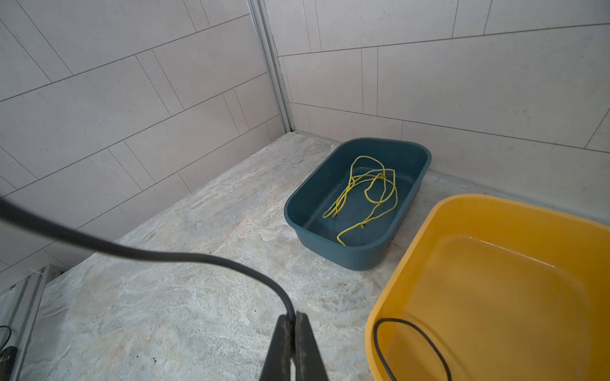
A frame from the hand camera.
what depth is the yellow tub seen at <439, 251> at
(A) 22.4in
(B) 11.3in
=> (B)
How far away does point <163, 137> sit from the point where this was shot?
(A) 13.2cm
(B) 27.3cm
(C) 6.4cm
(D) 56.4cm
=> (D)
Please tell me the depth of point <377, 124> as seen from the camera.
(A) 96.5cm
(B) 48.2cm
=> (B)
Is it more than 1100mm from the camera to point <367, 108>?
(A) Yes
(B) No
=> (B)
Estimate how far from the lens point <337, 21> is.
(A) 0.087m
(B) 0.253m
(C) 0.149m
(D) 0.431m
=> (D)
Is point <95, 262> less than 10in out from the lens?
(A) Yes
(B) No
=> (B)
